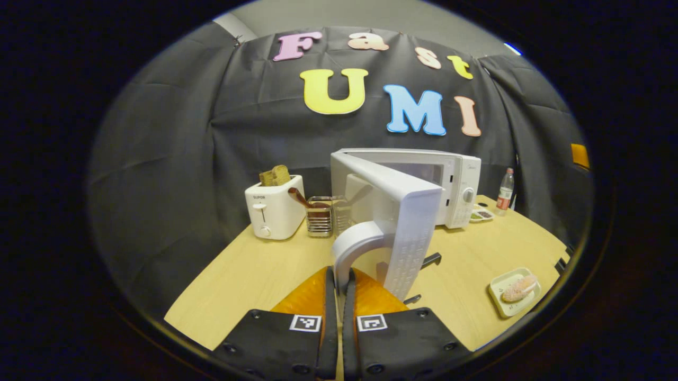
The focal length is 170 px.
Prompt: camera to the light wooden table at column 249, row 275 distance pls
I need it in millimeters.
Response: 304

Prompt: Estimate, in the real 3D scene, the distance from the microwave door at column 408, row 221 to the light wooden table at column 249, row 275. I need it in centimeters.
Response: 37.4

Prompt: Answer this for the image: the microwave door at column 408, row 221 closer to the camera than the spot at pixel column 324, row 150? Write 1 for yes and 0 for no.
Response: 1

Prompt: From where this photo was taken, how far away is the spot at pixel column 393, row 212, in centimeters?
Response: 9.9

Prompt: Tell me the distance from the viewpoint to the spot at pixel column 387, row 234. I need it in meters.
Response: 0.107

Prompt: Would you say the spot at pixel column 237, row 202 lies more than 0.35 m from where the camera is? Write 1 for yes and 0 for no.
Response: 1

